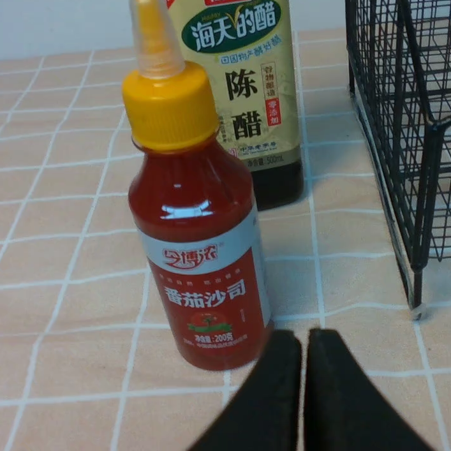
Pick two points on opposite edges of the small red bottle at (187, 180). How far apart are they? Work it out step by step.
True size ≈ 4.7 cm
Edge pixels: (128, 200), (242, 162)
Size in the image = √((242 − 128)² + (200 − 162)²) = 120 px
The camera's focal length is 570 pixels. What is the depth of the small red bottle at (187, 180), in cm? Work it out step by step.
Distance = focal length × true size ÷ size in the image = 570 × 4.7 ÷ 120 = 22.3 cm
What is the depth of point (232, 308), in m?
0.25
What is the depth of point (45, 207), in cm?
38.6
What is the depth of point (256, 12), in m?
0.28
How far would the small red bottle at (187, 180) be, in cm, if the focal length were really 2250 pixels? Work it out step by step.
Distance = focal length × true size ÷ size in the image = 2250 × 4.7 ÷ 120 = 88.1 cm
